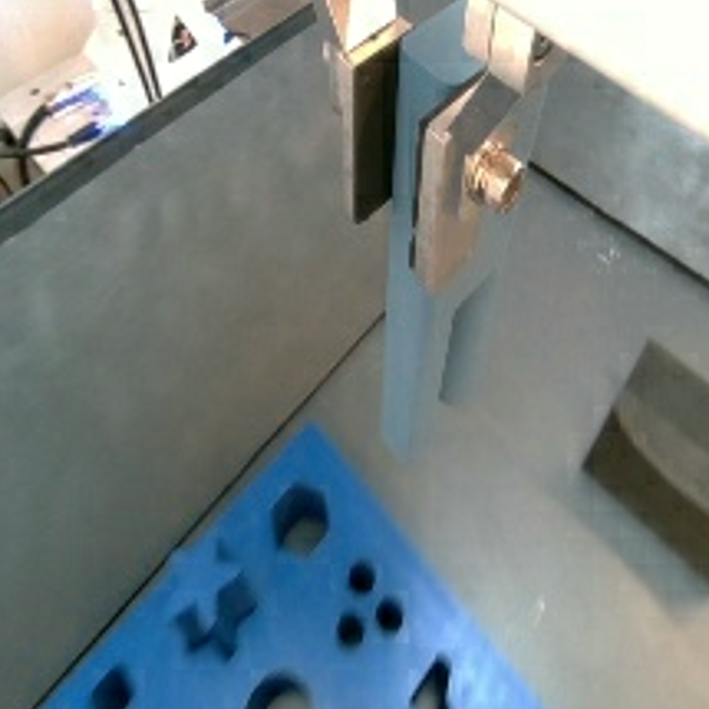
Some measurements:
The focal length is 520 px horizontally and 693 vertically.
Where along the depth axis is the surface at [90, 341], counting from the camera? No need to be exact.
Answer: Close to 38 centimetres.
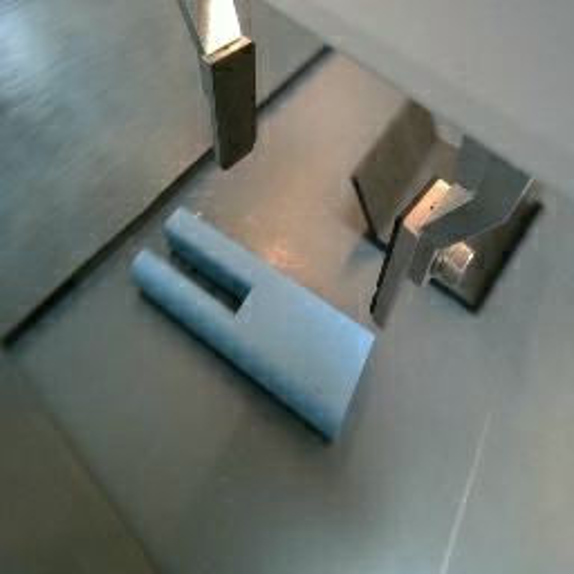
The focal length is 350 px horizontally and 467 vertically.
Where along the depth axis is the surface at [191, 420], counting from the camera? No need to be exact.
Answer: Close to 20 centimetres.
